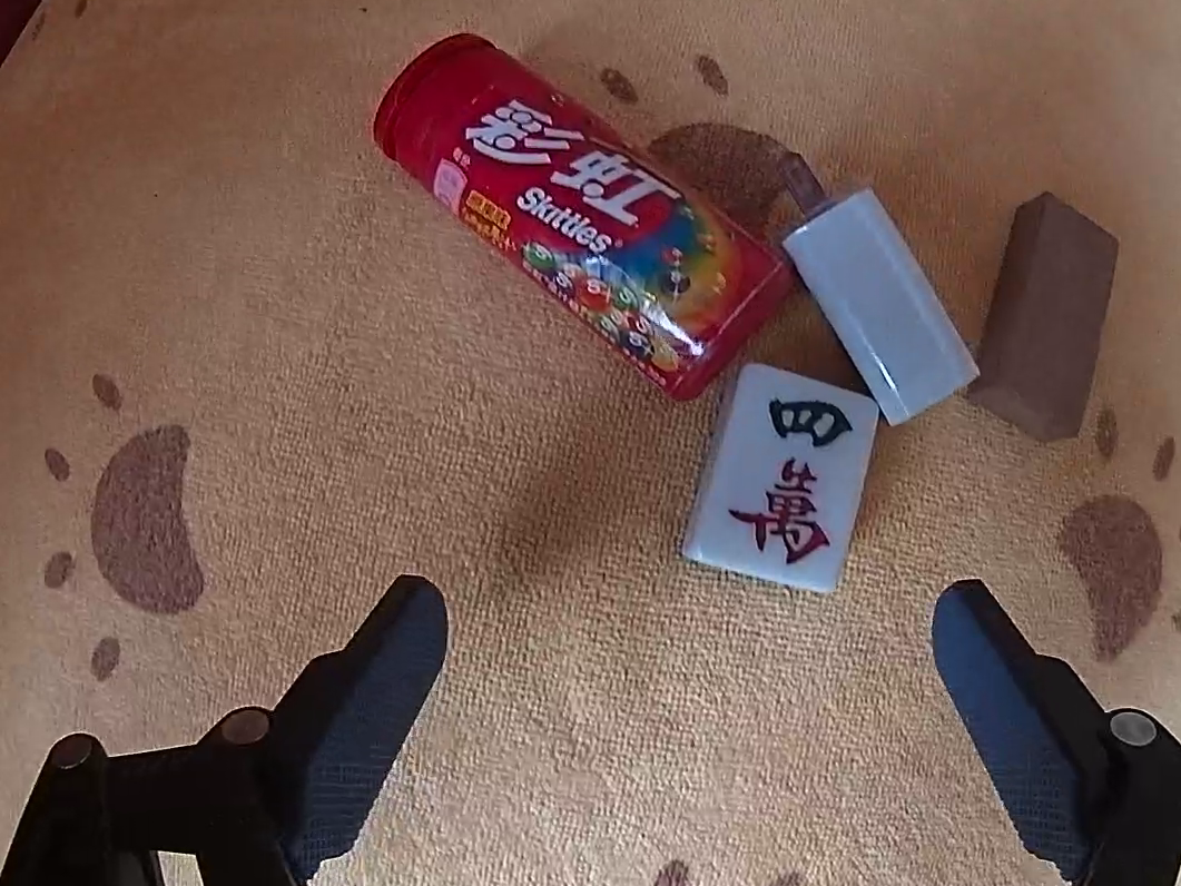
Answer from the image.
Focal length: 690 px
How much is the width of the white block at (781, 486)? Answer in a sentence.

Side to side, the width of the white block at (781, 486) is about 3.0 cm.

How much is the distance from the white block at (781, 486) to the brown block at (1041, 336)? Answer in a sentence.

From the white block at (781, 486) to the brown block at (1041, 336) it is 7.5 cm.

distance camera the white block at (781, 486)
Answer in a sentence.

The camera sees the white block at (781, 486) at a depth of 12.4 cm.

